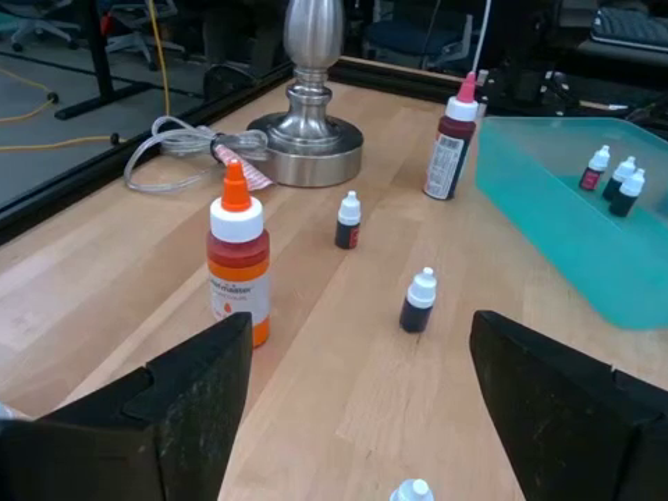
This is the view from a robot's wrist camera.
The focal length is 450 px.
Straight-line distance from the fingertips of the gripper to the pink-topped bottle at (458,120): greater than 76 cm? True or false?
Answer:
False.
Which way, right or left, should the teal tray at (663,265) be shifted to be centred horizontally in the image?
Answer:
left
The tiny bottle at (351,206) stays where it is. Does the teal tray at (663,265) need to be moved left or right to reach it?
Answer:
left
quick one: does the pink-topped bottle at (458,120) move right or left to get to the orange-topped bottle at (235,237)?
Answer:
left
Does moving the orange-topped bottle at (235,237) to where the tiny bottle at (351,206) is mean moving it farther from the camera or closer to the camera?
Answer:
farther
